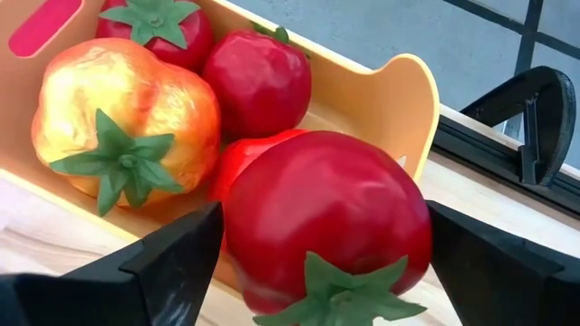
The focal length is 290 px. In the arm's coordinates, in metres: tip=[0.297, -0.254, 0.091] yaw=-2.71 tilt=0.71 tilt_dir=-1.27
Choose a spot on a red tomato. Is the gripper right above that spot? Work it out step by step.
Red tomato: at (327, 217)
Going straight down, the gripper lands at: (322, 215)
Offset right in the image ≈ -0.005 m
Offset up in the image ≈ -0.006 m
Image right, in the arm's axes = (cos(yaw), sin(yaw)) = (cos(-2.71), sin(-2.71)) = (-0.908, -0.418)
Image up, in the arm's axes = (-sin(yaw), cos(yaw)) = (0.418, -0.908)
Move = offset right * image right + offset up * image up = -0.005 * (-0.908, -0.418) + (-0.006) * (0.418, -0.908) = (0.002, 0.008) m
New position = tip + move = (0.297, -0.254) + (0.002, 0.008) = (0.299, -0.246) m
Distance to move = sqrt(0.002^2 + 0.008^2) = 0.008 m
Lined up (within 0.02 m)? 0.008 < 0.02, so yes
